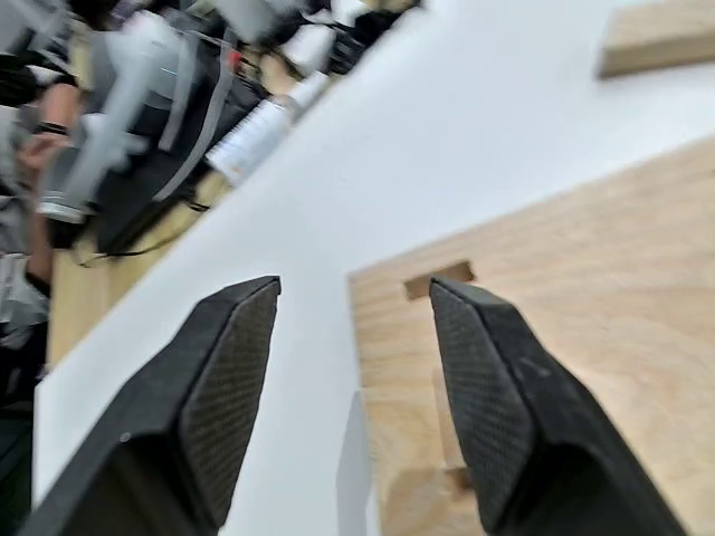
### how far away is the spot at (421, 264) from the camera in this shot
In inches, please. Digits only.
7.1

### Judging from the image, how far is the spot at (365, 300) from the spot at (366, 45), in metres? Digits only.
0.274

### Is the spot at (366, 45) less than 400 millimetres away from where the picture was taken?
yes

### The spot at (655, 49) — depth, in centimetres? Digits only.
18.0

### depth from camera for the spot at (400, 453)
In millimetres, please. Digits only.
149

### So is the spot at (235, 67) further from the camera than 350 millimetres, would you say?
yes

